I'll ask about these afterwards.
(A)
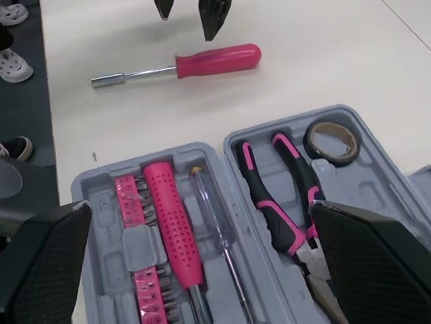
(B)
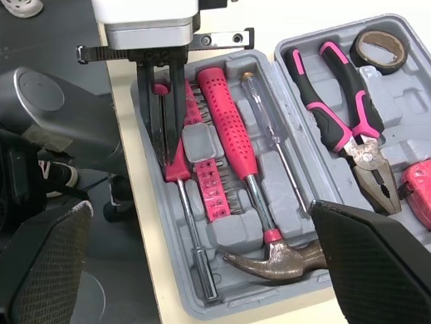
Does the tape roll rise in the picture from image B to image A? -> No
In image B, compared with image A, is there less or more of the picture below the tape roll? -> More
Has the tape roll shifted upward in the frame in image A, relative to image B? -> No
